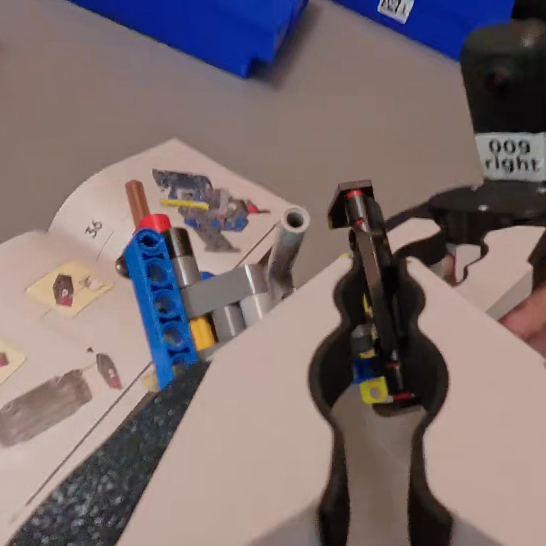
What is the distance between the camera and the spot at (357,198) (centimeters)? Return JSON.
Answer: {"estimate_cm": 14.5}
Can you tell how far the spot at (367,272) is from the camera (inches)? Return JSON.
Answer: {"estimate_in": 5.3}
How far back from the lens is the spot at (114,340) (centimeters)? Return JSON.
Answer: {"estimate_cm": 27.8}
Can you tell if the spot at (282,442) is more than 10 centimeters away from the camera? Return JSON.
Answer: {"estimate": false}
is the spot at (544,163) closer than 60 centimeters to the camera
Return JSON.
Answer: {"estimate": true}
